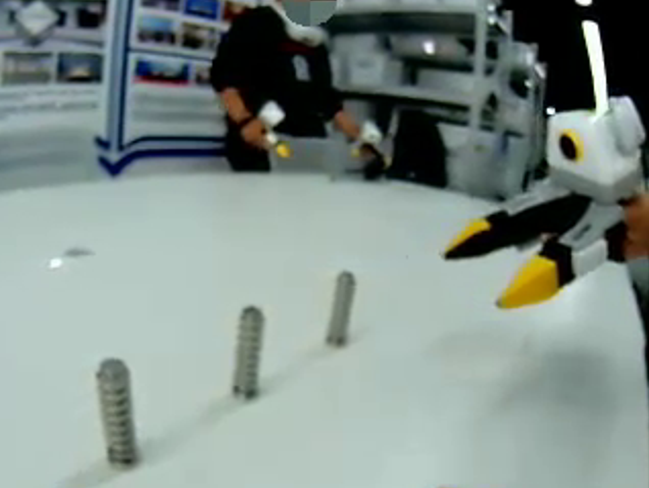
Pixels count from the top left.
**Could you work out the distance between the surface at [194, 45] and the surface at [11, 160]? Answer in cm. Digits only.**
177.1

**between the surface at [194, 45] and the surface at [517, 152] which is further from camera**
surface at [517, 152]

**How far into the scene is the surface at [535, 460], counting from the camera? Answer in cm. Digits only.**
22.4

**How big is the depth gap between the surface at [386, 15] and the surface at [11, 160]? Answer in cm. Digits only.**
169.3

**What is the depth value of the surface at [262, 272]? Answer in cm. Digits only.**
47.9

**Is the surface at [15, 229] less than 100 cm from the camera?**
Yep.

